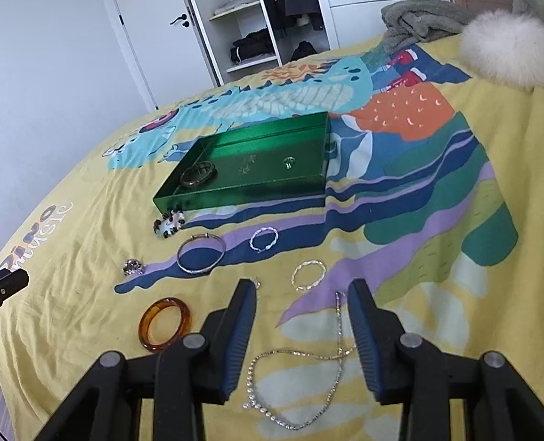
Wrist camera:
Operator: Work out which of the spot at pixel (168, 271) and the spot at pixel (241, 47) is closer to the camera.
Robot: the spot at pixel (168, 271)
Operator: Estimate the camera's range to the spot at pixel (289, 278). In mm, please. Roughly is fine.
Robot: around 314 mm
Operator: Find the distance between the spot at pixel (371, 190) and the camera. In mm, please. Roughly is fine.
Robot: around 354 mm
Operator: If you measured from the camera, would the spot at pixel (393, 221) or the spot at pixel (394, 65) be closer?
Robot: the spot at pixel (393, 221)
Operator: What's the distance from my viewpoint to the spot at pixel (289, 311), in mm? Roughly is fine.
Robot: around 275 mm
